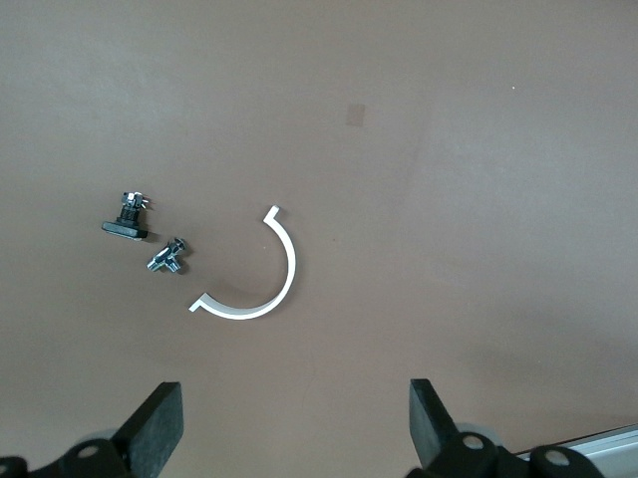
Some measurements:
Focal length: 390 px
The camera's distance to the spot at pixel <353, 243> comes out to 21.7 inches.
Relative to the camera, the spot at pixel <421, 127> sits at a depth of 20.6 inches.
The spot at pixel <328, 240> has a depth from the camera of 21.7 inches.
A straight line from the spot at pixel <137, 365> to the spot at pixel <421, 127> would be 21.5 inches long.
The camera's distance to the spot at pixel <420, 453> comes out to 5.3 inches.
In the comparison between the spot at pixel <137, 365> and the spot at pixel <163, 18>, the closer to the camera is the spot at pixel <163, 18>.
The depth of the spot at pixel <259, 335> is 22.6 inches.
